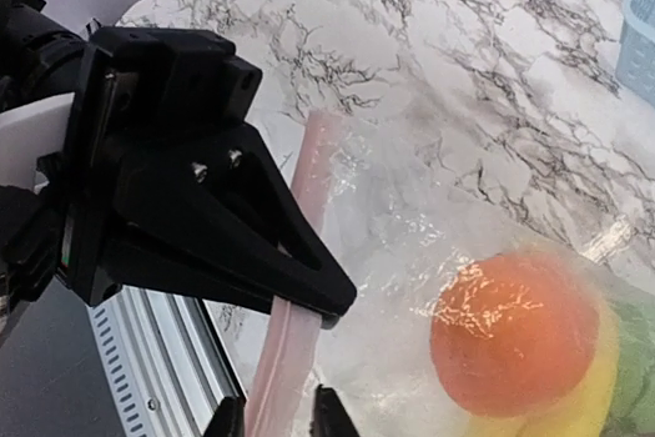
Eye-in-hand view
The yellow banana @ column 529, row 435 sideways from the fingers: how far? Best guess: 15.8 cm to the right.
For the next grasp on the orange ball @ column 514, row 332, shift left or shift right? Confirmed: right.
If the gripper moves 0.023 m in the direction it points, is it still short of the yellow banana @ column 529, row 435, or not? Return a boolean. true
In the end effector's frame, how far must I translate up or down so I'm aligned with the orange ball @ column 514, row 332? You'd move 8.4 cm down.
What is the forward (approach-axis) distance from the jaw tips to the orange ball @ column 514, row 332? Looks like 10.0 cm.
